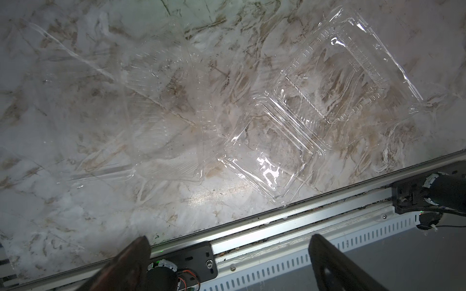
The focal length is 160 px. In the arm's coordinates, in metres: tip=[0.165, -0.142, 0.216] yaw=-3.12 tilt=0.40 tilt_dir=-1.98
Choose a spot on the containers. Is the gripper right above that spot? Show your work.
Containers: at (328, 83)
Spot straight below the gripper: (211, 167)
Error right in the picture ≈ 0.224 m
Error up in the picture ≈ 0.145 m
Picture right, in the arm's axes = (cos(yaw), sin(yaw)) = (cos(-3.12), sin(-3.12)) = (-1.000, -0.022)
Picture up, in the arm's axes = (-sin(yaw), cos(yaw)) = (0.022, -1.000)
Move = error right · picture right + error up · picture up = 0.224 · (-1.000, -0.022) + 0.145 · (0.022, -1.000) = (-0.221, -0.150) m
Target = tip + move = (0.165, -0.142) + (-0.221, -0.150) = (-0.056, -0.292) m
Length of the move = √((-0.221)² + (-0.150)²) = 0.267 m
Lined up (within 0.02 m)? 0.267 ≥ 0.02, so no
